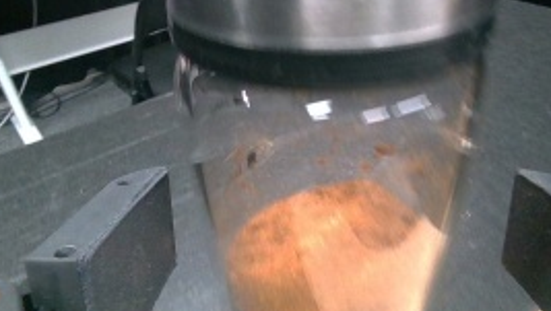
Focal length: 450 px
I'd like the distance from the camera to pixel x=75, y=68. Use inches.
78.8 inches

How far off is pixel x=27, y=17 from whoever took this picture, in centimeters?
166.4 centimeters

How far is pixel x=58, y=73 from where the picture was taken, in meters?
1.954 meters

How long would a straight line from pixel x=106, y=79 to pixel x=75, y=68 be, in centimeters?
13.9 centimeters

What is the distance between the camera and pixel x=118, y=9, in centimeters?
179.2 centimeters

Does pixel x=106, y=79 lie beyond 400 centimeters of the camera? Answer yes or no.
no

